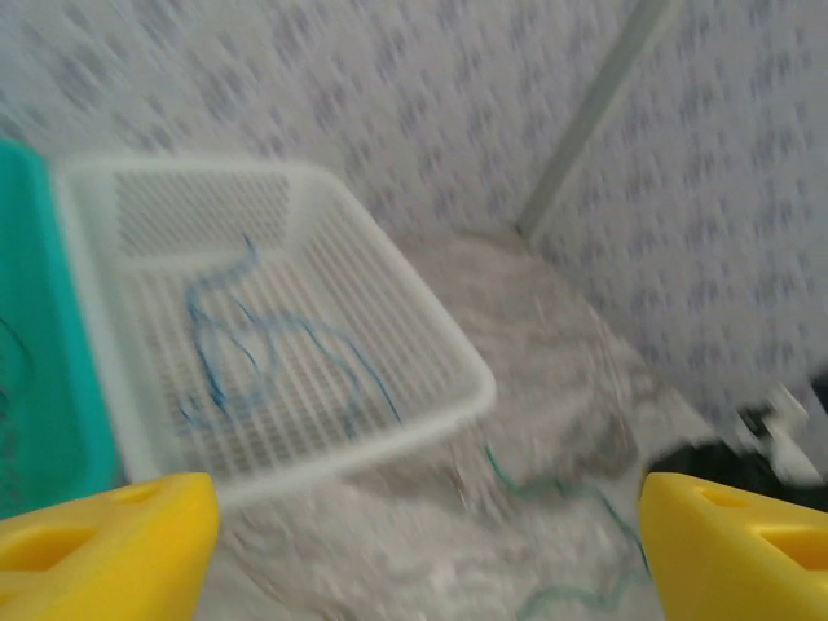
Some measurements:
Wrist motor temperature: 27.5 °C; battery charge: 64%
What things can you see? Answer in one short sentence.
I can see a white basket with blue strands, part of a teal container, green strands, a dark object, yellow gripper fingers and a patterned wall.

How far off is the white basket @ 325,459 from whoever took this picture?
approximately 30.3 cm

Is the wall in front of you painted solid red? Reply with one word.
No

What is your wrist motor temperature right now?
27.5 °C

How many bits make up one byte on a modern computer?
Eight bits

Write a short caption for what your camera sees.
A white plastic basket holding blue strands sits on a marbled surface beside a patterned wall.

